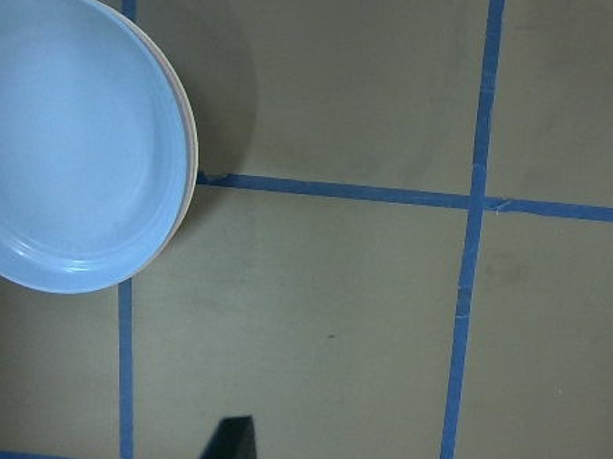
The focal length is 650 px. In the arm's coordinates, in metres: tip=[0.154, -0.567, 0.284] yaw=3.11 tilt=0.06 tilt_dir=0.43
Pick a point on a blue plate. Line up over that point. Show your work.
Blue plate: at (75, 140)
Spot straight below the gripper: (441, 220)
Gap right in the picture ≈ -0.252 m
Gap up in the picture ≈ 0.062 m
Picture right, in the arm's axes = (cos(yaw), sin(yaw)) = (cos(3.11), sin(3.11)) = (-1.000, 0.032)
Picture up, in the arm's axes = (-sin(yaw), cos(yaw)) = (-0.032, -1.000)
Move = gap right × picture right + gap up × picture up = -0.252 × (-1.000, 0.032) + 0.062 × (-0.032, -1.000) = (0.250, -0.070) m
Target = tip + move = (0.154, -0.567) + (0.250, -0.070) = (0.404, -0.637) m
Length of the move = √(0.250² + (-0.070)²) = 0.260 m
Lined up before moving (within 0.02 m)? 0.260 ≥ 0.02, so no
